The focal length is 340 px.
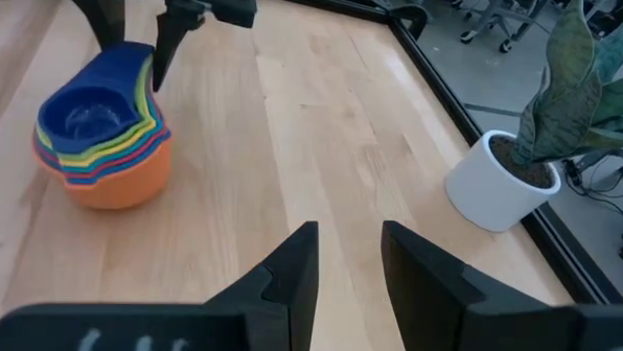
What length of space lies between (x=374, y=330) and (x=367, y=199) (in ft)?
0.428

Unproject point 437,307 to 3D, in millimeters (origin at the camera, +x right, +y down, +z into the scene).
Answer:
(25, 26, 66)

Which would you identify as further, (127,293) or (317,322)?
(317,322)

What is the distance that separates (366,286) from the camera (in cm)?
28.0

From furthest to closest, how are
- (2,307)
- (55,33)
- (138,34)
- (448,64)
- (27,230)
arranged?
1. (448,64)
2. (138,34)
3. (55,33)
4. (27,230)
5. (2,307)

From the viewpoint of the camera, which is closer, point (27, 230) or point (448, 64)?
point (27, 230)

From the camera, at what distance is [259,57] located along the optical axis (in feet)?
1.485

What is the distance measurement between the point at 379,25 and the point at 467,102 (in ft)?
6.353

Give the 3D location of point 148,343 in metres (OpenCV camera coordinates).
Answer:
(-0.017, 0.018, 0.036)

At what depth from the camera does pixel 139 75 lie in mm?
246

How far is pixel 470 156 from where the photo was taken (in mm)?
369

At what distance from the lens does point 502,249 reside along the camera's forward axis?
0.361 metres

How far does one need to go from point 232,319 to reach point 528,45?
15.355 feet

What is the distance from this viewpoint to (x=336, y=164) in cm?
36.5

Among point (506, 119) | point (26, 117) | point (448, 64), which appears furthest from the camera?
point (448, 64)

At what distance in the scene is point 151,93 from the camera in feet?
0.838

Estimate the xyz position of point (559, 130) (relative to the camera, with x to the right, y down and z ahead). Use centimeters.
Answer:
(21.8, -4.0, 29.3)

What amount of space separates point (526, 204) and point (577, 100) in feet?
0.387

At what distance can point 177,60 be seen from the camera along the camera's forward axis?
1.288ft

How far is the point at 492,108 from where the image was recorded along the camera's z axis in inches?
94.64

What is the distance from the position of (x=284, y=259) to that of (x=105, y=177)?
0.193 metres

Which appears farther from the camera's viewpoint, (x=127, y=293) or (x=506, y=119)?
(x=506, y=119)

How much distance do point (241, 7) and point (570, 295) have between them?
0.419 meters
